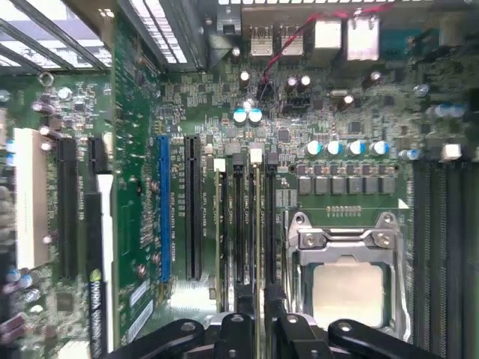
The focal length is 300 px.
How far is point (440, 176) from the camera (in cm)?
18.3
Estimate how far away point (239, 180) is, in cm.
18.6
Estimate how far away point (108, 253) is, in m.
0.122
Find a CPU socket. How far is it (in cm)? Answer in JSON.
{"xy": [350, 277], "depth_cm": 18.3}
